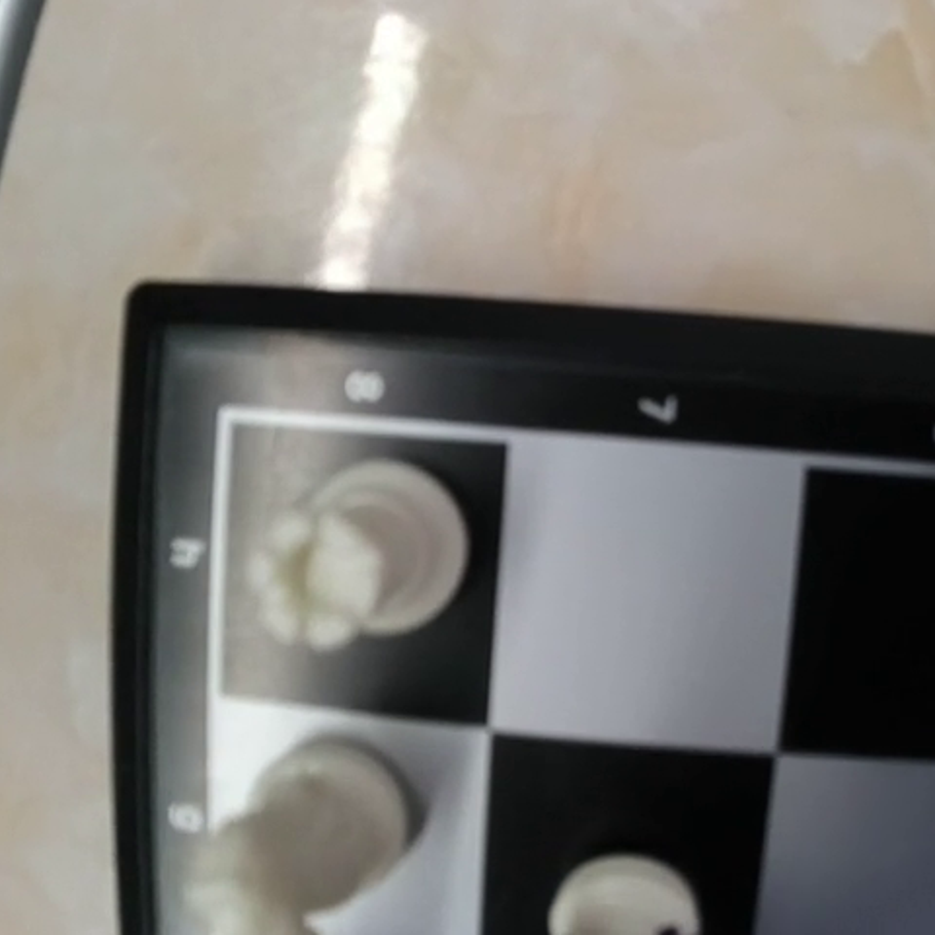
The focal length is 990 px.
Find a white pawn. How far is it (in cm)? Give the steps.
Pixel: (622, 895)
Endpoints: (558, 895), (694, 895)
Size in the image = 694 - 558 = 136 px
Actual size ≈ 1.5 cm
Depth = focal length × actual size / size in the image = 990 × 1.5 / 136 = 10.9 cm
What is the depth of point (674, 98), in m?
0.118
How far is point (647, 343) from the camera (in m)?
0.104
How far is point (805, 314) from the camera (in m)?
0.118
